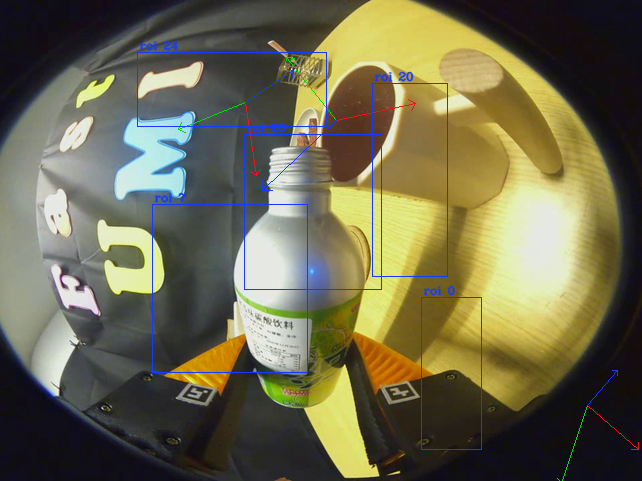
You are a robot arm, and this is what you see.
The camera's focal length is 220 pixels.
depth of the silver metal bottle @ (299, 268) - 82 millimeters
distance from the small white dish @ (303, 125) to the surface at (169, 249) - 595 millimeters
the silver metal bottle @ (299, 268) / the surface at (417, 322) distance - 179 millimeters
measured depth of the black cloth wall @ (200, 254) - 644 millimeters
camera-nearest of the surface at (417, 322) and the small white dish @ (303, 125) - the surface at (417, 322)
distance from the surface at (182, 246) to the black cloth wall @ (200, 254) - 68 millimeters
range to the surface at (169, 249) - 603 millimeters
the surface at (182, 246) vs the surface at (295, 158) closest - the surface at (295, 158)
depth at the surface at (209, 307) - 693 millimeters
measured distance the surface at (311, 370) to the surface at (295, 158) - 120 millimeters
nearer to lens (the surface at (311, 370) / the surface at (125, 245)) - the surface at (311, 370)
